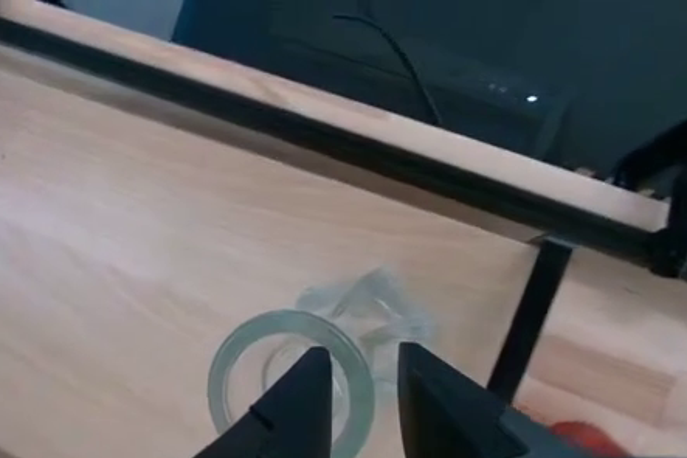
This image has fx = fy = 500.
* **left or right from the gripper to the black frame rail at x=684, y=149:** Right
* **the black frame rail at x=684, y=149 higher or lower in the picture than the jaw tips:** Higher
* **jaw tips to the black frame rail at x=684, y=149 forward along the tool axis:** 22.4 centimeters
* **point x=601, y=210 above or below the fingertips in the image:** Above
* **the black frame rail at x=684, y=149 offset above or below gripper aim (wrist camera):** 2.3 centimeters up
